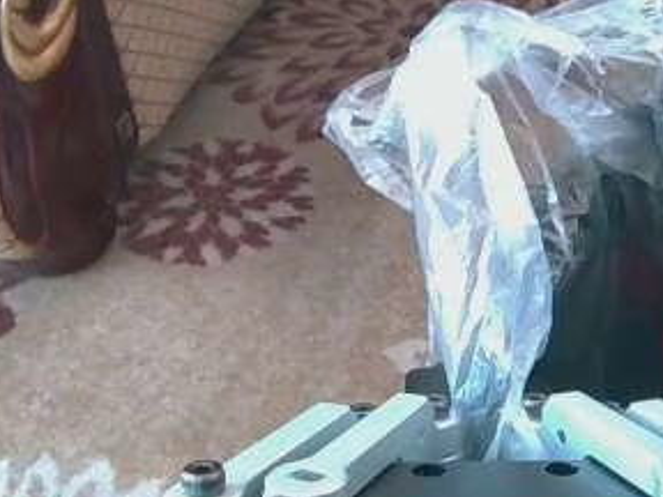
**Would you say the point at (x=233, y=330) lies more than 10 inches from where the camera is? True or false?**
true

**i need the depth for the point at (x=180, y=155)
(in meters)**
Maybe 1.090 meters.

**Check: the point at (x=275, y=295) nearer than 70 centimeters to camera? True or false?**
false

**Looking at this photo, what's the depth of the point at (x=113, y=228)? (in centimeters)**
98.0 centimeters or so.

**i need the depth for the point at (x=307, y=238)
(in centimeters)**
The point at (x=307, y=238) sits about 96.4 centimeters away.

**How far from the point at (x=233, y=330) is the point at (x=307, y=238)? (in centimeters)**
They're about 14.1 centimeters apart.

